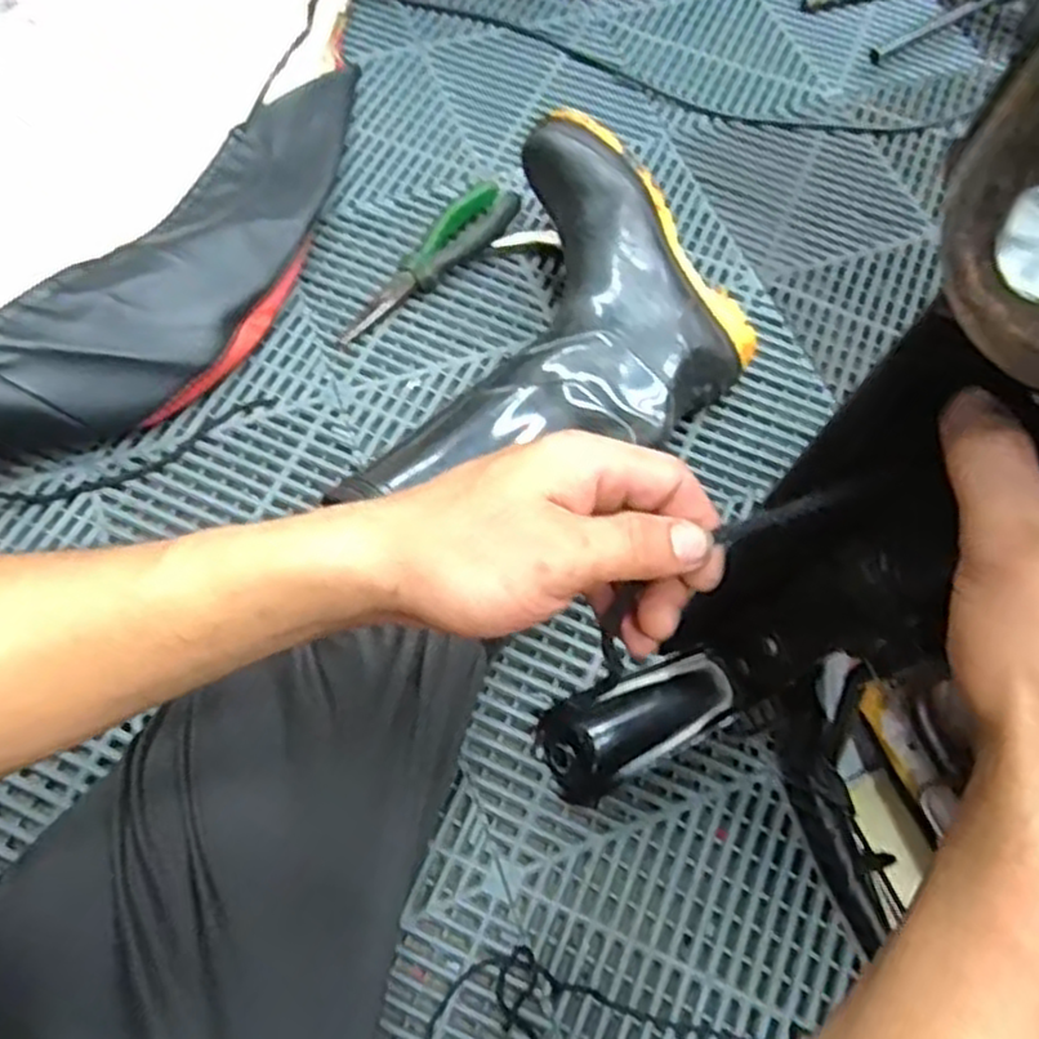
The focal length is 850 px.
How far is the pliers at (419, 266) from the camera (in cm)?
75.1
